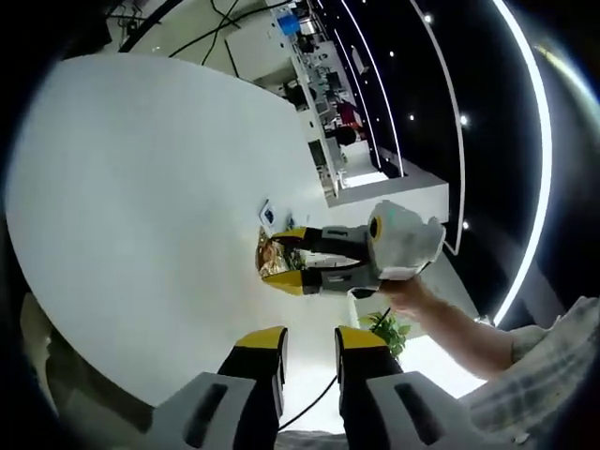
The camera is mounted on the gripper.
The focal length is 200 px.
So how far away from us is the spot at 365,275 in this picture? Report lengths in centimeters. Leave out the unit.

21.8

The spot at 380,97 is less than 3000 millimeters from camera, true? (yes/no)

No.

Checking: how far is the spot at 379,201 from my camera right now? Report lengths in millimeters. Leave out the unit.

2741

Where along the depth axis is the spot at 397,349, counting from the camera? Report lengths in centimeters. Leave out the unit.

97.1

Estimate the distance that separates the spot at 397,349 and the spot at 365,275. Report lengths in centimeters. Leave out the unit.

109.0

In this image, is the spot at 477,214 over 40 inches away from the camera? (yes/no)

Yes.

